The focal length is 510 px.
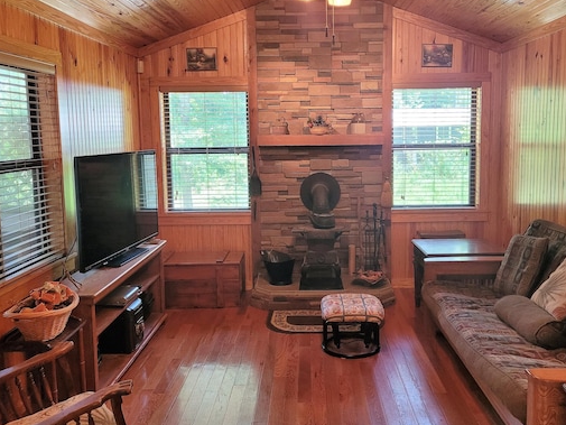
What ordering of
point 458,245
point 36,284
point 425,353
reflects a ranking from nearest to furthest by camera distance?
point 36,284, point 425,353, point 458,245

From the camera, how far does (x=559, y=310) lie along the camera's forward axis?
281 cm

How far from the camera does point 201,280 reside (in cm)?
480

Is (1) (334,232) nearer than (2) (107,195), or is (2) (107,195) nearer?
(2) (107,195)

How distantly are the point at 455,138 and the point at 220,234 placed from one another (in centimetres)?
258

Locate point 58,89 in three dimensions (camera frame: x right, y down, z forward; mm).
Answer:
(-1468, -810, 3393)

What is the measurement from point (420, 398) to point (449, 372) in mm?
425

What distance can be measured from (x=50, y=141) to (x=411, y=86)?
332cm

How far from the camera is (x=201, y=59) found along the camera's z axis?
16.4 ft

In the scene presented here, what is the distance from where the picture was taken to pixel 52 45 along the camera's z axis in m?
3.34

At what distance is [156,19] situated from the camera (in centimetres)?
427

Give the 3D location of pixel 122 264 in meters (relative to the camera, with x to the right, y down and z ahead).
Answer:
(-1.13, 0.36, 3.68)

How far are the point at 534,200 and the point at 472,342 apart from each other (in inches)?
72.2

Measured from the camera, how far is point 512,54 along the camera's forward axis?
15.2ft

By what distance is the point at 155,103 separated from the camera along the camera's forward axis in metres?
5.08

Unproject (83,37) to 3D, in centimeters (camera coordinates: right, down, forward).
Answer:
(-147, -129, 381)

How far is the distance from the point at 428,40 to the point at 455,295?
2591mm

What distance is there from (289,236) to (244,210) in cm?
53

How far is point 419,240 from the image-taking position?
476 cm

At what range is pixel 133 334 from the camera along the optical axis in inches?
148

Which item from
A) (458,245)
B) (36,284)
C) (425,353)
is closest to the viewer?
(36,284)

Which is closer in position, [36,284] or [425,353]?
[36,284]
